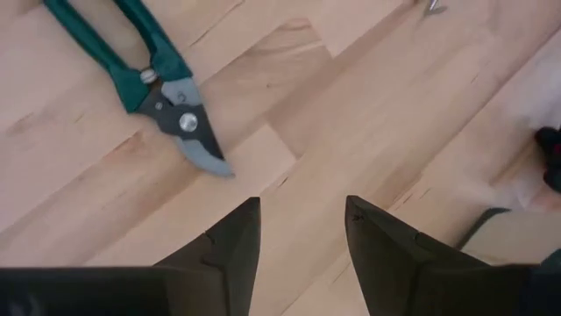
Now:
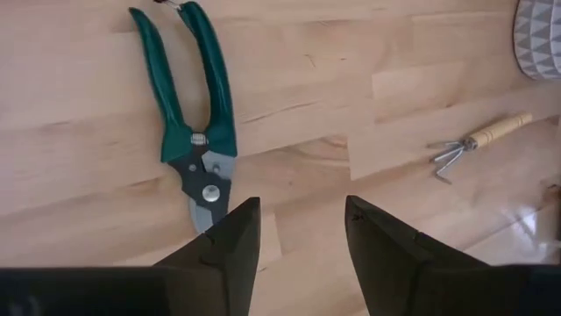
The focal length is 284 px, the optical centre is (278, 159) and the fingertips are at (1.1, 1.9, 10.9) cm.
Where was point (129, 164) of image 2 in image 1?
[104, 129]
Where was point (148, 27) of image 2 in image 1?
out of view
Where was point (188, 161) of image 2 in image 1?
[151, 101]
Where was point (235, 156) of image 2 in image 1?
[192, 77]
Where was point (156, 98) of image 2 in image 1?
[93, 57]
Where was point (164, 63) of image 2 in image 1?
[81, 21]
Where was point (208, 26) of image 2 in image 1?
out of view
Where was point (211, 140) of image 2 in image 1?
[160, 70]
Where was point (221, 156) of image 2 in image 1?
[178, 82]
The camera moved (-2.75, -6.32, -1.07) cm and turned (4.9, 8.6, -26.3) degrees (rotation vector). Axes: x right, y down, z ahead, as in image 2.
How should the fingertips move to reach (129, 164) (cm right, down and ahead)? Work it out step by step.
Same point in image 1: (104, 129)
Lens distortion: small
With the camera's turn undone = (104, 129) rotated by (-4.9, -8.6, 26.3) degrees = (74, 60)
Disparity in y = 60 − 164 = -104 px
Pixels from centre = 60 − 159 = -99 px
Depth = (focal length × move down − pixels from centre × move ahead) ÷ disparity = (284 × (-6.32) − (-99) × (-1.07)) ÷ (-104) = (-1794.88 − 105.93) ÷ (-104) = -1900.81 ÷ (-104) = 18.3 cm
Right of the camera = (x − centre x) × depth ÷ focal length = (129 − 278) × 18.3 ÷ 284 = -9.6 cm
Down from the camera = (y − centre y) × depth ÷ focal length = (164 − 159) × 18.3 ÷ 284 = 0.3 cm
From the fingertips = (right, down, depth) − fingertips = (-9.6, 0.3, 18.3) − (1.1, 1.9, 10.9) = (-10.7, -1.6, 7.4) cm
Between the fingers? no
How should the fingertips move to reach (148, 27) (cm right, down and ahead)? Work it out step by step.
Same point in image 1: out of view, so can't triangulate
Depth by eye ≈ 16.2 cm
Right of the camera = (x − centre x) × depth ÷ focal length = (148 − 278) × 16.2 ÷ 284 = -7.4 cm
Down from the camera = (y − centre y) × depth ÷ focal length = (27 − 159) × 16.2 ÷ 284 = -7.5 cm
From the fingertips = (right, down, depth) − fingertips = (-7.4, -7.5, 16.2) − (1.1, 1.9, 10.9) = (-8.5, -9.4, 5.3) cm
Between the fingers? no
